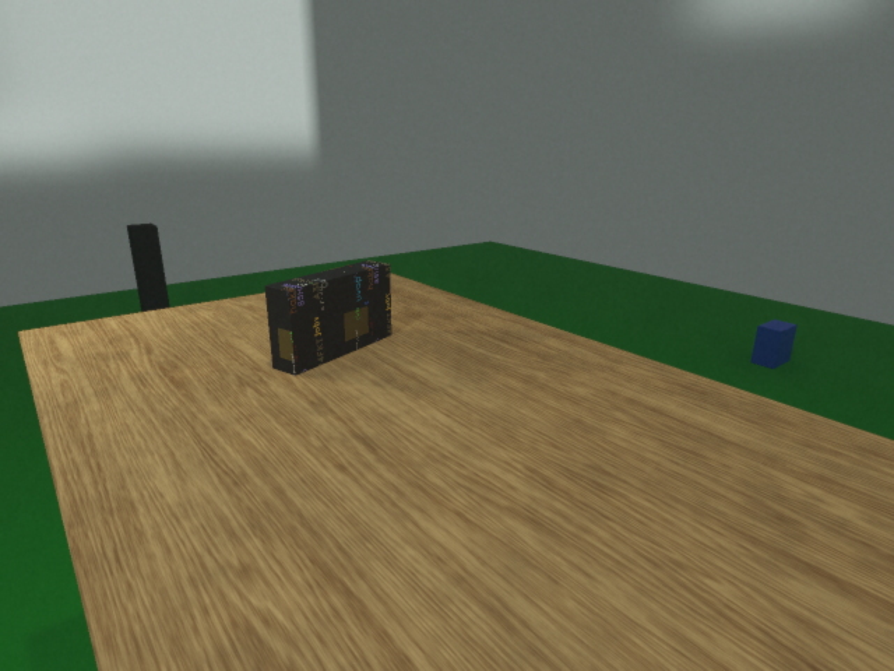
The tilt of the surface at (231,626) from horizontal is 0°.
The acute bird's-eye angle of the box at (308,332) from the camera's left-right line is 56°.
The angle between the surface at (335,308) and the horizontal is 90°.
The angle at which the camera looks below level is 19°.
